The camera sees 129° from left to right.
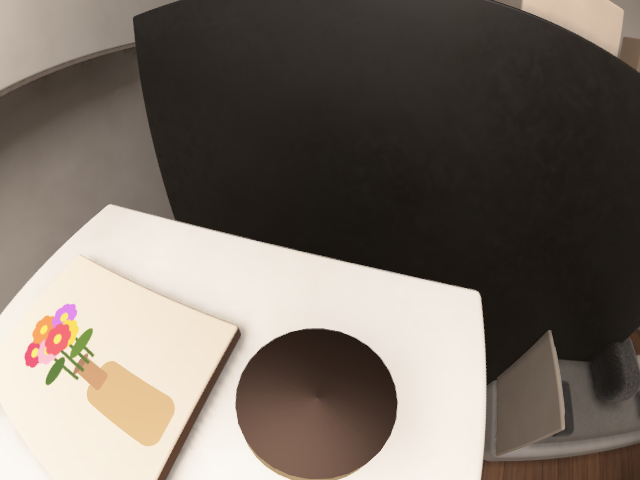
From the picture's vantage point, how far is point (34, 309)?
0.212 meters

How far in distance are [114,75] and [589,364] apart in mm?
2828

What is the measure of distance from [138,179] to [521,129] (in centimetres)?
186.5

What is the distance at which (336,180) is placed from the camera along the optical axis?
28.05 inches

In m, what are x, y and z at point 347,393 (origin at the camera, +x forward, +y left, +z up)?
(0.098, -0.011, -0.059)

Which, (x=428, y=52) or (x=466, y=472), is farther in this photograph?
(x=428, y=52)

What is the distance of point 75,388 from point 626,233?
1172 millimetres

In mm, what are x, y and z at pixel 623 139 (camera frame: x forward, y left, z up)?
(365, -723, 239)

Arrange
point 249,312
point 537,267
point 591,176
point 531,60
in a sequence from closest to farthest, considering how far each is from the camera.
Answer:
point 249,312 → point 531,60 → point 591,176 → point 537,267

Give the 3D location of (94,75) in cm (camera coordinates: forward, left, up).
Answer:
(94.2, 113.8, 83.0)

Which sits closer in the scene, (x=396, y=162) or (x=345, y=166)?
(x=396, y=162)

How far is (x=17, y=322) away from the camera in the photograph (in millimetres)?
209

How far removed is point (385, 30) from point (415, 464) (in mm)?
658

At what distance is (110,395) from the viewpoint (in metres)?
0.167

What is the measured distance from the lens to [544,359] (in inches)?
30.19

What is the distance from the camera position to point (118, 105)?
46.00 inches

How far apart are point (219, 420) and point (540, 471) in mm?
1710

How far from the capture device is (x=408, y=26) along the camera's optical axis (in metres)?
0.431

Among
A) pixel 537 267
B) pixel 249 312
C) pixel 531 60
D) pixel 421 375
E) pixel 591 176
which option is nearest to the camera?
pixel 421 375

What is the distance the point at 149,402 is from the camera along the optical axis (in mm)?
170

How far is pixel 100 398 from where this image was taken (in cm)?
16.2

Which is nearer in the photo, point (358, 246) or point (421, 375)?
point (421, 375)

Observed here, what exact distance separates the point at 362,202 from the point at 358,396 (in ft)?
2.165
